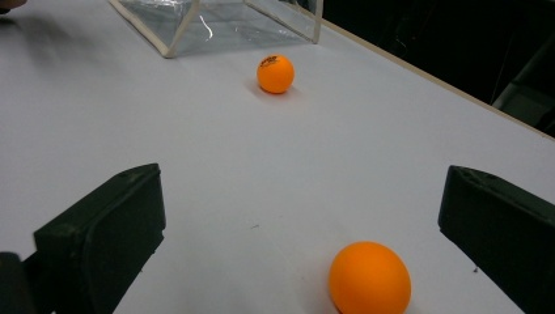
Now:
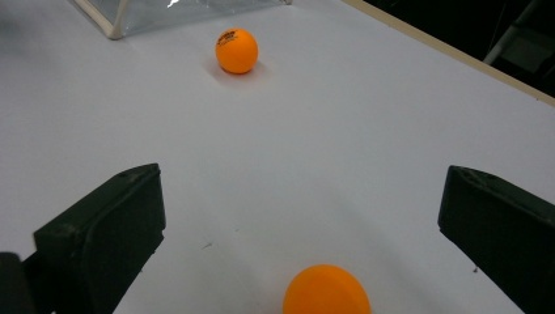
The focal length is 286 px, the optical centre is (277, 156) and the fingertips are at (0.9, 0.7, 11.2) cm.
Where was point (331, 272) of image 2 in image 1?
[375, 248]
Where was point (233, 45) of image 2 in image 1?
[274, 67]
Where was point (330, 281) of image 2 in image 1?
[375, 253]
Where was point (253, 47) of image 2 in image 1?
[290, 71]
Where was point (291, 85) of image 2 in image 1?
[321, 107]
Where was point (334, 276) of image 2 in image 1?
[378, 249]
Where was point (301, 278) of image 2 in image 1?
[347, 250]
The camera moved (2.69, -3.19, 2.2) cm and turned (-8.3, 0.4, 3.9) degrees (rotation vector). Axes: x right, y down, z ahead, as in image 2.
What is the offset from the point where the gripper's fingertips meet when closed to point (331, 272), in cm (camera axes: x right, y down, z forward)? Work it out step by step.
Match in image 1: (375, 248)
Lens distortion: small
With the camera's turn undone = (375, 248) rotated by (8.3, -0.4, -3.9) degrees = (374, 197)
Shift in y = 197 - 272 = -75 px
Pixels from centre = 197 - 156 = 41 px
Depth = (focal length * move down - pixels from centre * move ahead) / shift = (286 * (-3.19) - 41 * 2.2) / (-75) = (-912.34 - 90.2) / (-75) = -1002.54 / (-75) = 13.4 cm
Right of the camera = (x - centre x) * depth / focal length = (331 - 277) * 13.4 / 286 = 2.5 cm
Down from the camera = (y - centre y) * depth / focal length = (272 - 156) * 13.4 / 286 = 5.4 cm
Offset = (right, down, depth) - fingertips = (2.5, 5.4, 13.4) - (0.9, 0.7, 11.2) = (1.6, 4.7, 2.2) cm
Between the fingers? no
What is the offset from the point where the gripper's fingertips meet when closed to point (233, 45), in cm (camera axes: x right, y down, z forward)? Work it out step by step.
Match in image 1: (274, 67)
Lens distortion: small
With the camera's turn undone = (274, 67) rotated by (8.3, -0.4, -3.9) degrees = (264, 20)
Shift in x = 264 - 233 = 31 px
Pixels from centre = 264 - 277 = -13 px
Depth = (focal length * move right - pixels from centre * move ahead) / shift = (286 * 2.69 - (-13) * 2.2) / 31 = (769.34 - (-28.6)) / 31 = 797.94 / 31 = 25.7 cm
Right of the camera = (x - centre x) * depth / focal length = (233 - 277) * 25.7 / 286 = -4.0 cm
Down from the camera = (y - centre y) * depth / focal length = (45 - 156) * 25.7 / 286 = -10.0 cm
Offset = (right, down, depth) - fingertips = (-4.0, -10.0, 25.7) - (0.9, 0.7, 11.2) = (-4.9, -10.7, 14.5) cm
Between the fingers? no
